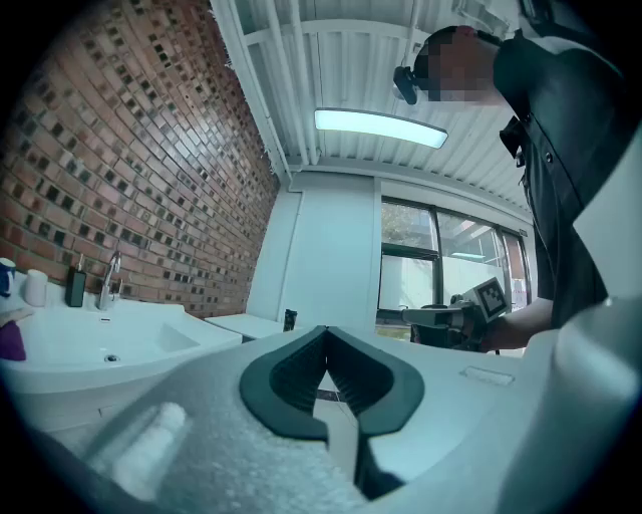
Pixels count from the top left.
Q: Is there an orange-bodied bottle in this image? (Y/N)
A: N
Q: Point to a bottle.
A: (289,320)
